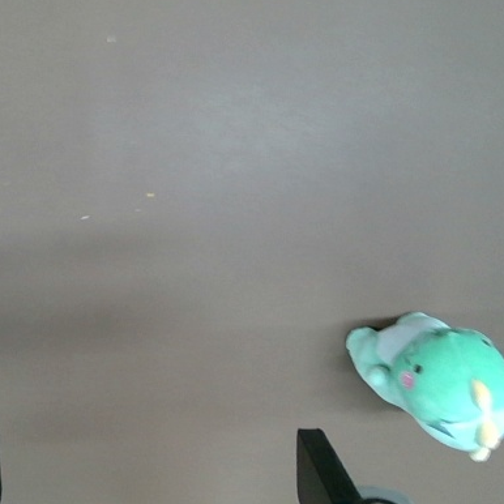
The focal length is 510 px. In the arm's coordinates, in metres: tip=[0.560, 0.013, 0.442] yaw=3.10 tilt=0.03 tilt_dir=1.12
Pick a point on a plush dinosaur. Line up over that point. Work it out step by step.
Plush dinosaur: at (439, 383)
Where the gripper would land: (173, 254)
Error right in the image ~ 0.236 m
Error up in the image ~ -0.093 m
Image right, in the arm's axes = (cos(yaw), sin(yaw)) = (cos(3.10), sin(3.10)) = (-0.999, 0.042)
Image up, in the arm's axes = (-sin(yaw), cos(yaw)) = (-0.042, -0.999)
Move = error right * image right + error up * image up = 0.236 * (-0.999, 0.042) + (-0.093) * (-0.042, -0.999) = (-0.232, 0.103) m
Target = tip + move = (0.560, 0.013) + (-0.232, 0.103) = (0.328, 0.116) m
Distance to move = sqrt((-0.232)**2 + 0.103**2) = 0.254 m
Lined up to begin with (within 0.02 m)? 0.254 >= 0.02, so no
